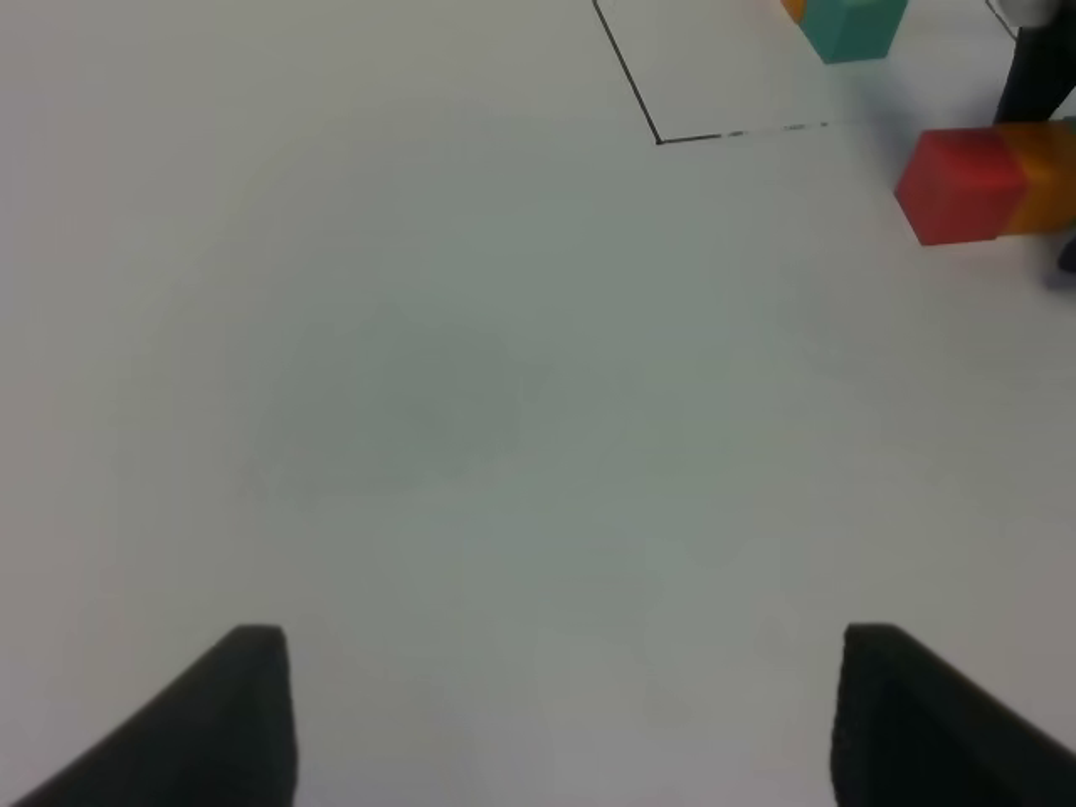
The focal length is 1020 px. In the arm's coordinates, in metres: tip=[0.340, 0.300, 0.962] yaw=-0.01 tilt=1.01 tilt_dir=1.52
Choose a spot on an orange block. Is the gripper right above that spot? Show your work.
Orange block: pixel (1044, 147)
Going straight down, the gripper lands: below the image
Error right in the image ≈ 0.244 m
Error up in the image ≈ 0.326 m
Image right, in the arm's axes = (cos(yaw), sin(yaw)) = (cos(-0.01), sin(-0.01)) = (1.000, -0.010)
Image up, in the arm's axes = (-sin(yaw), cos(yaw)) = (0.010, 1.000)
Move = error right × image right + error up × image up = 0.244 × (1.000, -0.010) + 0.326 × (0.010, 1.000) = (0.247, 0.324) m
Target = tip + move = (0.340, 0.300) + (0.247, 0.324) = (0.587, 0.624) m
Length of the move = √(0.247² + 0.324²) = 0.407 m
Lined up (within 0.02 m)? 0.407 ≥ 0.02, so no
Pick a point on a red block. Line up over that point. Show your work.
Red block: pixel (962, 189)
Going straight down, the gripper lands: below the image
Error right in the image ≈ 0.201 m
Error up in the image ≈ 0.303 m
Image right, in the arm's axes = (cos(yaw), sin(yaw)) = (cos(-0.01), sin(-0.01)) = (1.000, -0.010)
Image up, in the arm's axes = (-sin(yaw), cos(yaw)) = (0.010, 1.000)
Move = error right × image right + error up × image up = 0.201 × (1.000, -0.010) + 0.303 × (0.010, 1.000) = (0.204, 0.301) m
Target = tip + move = (0.340, 0.300) + (0.204, 0.301) = (0.544, 0.601) m
Length of the move = √(0.204² + 0.301²) = 0.364 m
Lined up before moving (within 0.02 m)? 0.364 ≥ 0.02, so no
